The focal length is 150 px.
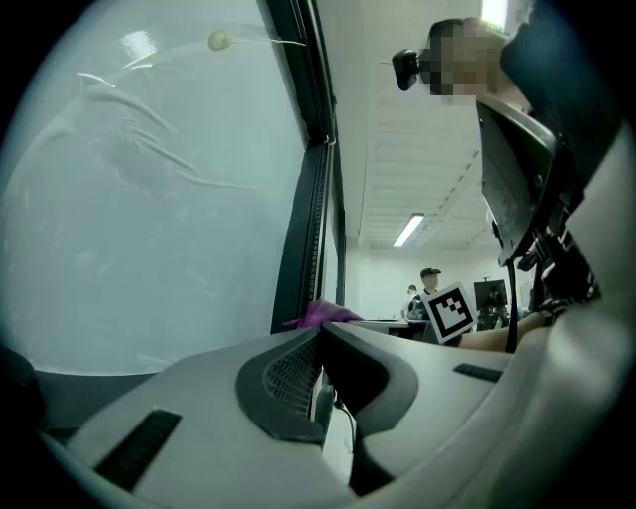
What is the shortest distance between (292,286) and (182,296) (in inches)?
8.59

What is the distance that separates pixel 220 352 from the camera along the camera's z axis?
62mm

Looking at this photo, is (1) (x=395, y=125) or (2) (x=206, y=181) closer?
(2) (x=206, y=181)

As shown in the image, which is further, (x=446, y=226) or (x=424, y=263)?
(x=424, y=263)

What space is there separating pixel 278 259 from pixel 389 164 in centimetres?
226.5

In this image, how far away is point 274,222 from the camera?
0.306 metres

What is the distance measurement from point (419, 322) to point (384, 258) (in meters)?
3.788

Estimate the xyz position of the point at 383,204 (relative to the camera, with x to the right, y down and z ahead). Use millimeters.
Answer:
(1181, -929, 2595)

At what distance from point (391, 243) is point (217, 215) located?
13.261 ft

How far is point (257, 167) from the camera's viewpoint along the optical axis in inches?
9.29

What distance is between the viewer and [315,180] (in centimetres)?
43.6

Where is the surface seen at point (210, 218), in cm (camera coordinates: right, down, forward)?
(-12.7, -4.2, 14.9)

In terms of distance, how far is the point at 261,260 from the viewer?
0.257 m

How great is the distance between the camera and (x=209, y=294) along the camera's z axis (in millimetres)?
145

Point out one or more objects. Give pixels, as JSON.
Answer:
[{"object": "cloth", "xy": [324, 315]}]

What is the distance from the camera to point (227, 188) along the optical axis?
17.2 cm

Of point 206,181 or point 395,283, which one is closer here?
point 206,181

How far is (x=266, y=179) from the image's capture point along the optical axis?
0.270 m
